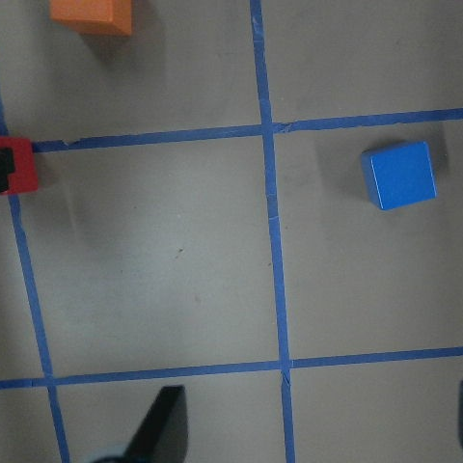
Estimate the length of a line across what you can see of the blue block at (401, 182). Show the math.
Physical size ≈ 5.2 cm
Edges: (392, 145), (407, 205)
Size in the image = √((407 - 392)² + (205 - 145)²) = 62 px
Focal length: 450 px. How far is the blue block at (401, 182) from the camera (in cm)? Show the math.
Depth = focal length · physical size / size in the image = 450 · 5.2 / 62 = 37.7 cm
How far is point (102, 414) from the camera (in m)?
0.476
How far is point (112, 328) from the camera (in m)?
0.456
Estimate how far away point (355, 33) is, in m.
0.401
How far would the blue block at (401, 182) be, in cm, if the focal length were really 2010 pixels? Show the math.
Depth = focal length · physical size / size in the image = 2010 · 5.2 / 62 = 168.6 cm
